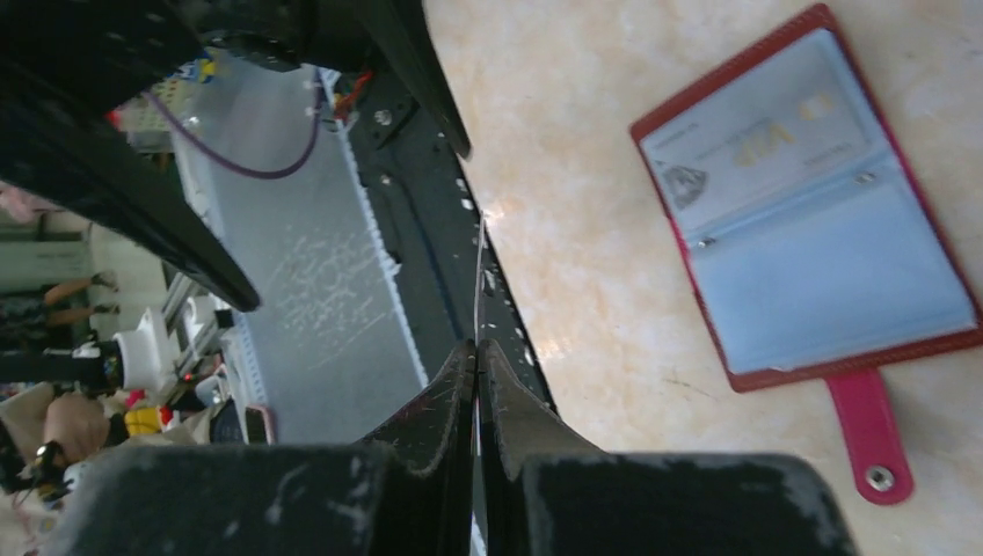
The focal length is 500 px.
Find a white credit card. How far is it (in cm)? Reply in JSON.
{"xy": [776, 127], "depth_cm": 23.2}
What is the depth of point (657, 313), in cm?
29.1
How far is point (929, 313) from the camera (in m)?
0.200
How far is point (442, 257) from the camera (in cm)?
41.5
